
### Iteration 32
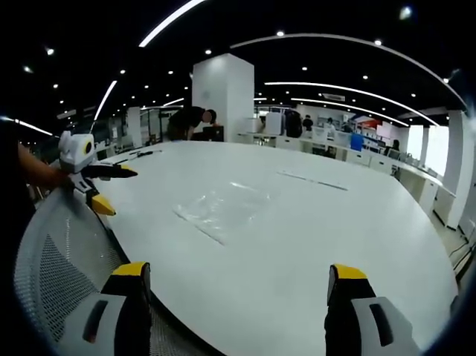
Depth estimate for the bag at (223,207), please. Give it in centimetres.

I'd estimate 37.4cm.

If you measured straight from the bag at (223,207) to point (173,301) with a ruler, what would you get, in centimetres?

Best guess: 24.9cm.

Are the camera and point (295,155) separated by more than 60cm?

Yes


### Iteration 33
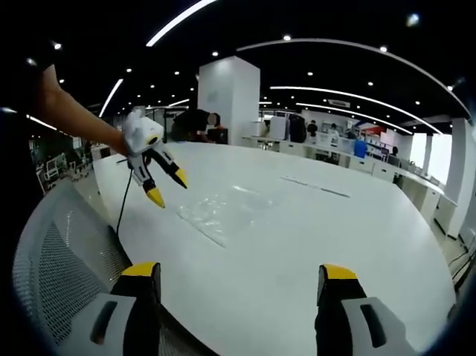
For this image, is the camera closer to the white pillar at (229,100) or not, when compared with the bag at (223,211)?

No

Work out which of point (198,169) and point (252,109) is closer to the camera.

Point (198,169) is closer.

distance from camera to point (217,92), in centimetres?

Approximately 246.7cm.

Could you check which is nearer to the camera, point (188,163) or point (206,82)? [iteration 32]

Point (188,163), I think.

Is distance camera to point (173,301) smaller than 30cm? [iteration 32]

Yes


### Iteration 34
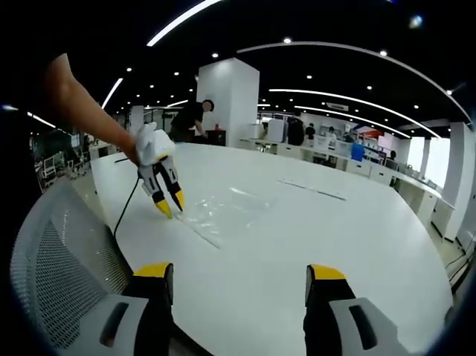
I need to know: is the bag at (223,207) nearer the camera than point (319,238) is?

No

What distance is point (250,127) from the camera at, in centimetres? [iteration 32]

The camera is 261.8cm from point (250,127).


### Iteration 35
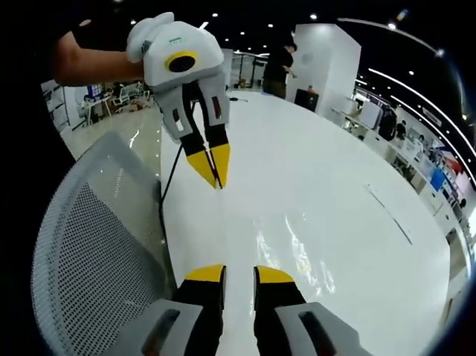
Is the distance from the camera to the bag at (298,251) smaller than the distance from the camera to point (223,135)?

No

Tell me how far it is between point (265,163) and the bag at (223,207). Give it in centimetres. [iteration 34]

That's roughly 60.8cm.

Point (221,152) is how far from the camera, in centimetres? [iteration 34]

Around 118.8cm.

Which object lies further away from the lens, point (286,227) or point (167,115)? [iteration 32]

Point (167,115) is farther.

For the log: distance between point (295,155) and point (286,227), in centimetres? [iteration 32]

Just about 80.4cm.

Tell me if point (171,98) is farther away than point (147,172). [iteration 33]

Yes

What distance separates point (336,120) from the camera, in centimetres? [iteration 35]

Looks like 217.1cm.

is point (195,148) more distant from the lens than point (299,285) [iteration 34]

Yes

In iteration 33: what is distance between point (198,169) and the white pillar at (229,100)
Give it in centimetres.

Around 228.4cm, point to point.

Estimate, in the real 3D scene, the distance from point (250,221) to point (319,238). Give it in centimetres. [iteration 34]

~15.8cm

